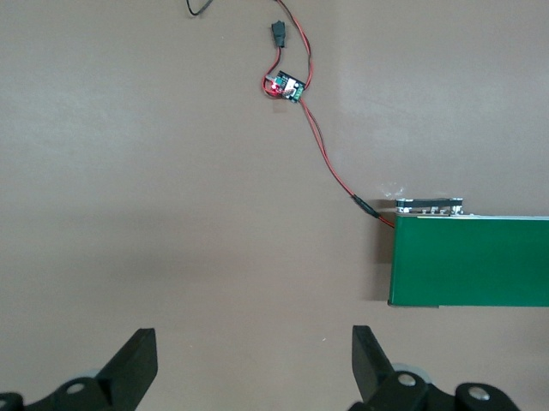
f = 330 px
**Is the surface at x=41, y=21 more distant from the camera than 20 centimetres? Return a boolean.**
True

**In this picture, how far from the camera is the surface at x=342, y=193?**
58.5 centimetres

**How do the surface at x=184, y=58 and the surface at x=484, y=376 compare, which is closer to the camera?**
The surface at x=184, y=58

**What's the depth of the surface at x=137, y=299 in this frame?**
61.0 centimetres

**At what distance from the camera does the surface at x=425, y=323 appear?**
62.3 centimetres

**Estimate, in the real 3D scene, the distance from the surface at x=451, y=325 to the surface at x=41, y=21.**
89.0 centimetres

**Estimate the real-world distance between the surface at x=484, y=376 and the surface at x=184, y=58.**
80.5 centimetres

